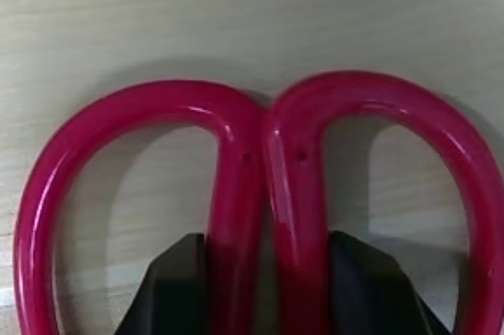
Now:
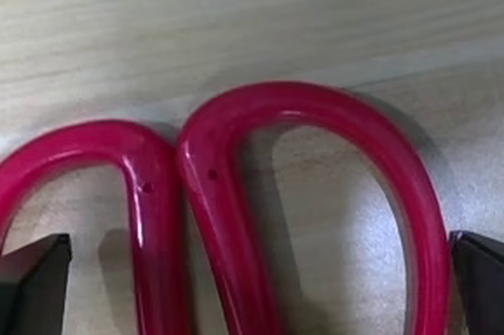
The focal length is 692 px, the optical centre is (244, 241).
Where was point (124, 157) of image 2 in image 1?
moved
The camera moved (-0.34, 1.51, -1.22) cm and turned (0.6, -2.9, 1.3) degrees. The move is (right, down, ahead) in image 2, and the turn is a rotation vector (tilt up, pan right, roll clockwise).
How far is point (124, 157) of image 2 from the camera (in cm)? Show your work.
Same point in image 1: it moved, so can't triangulate
Estimated depth ≈ 12.9 cm
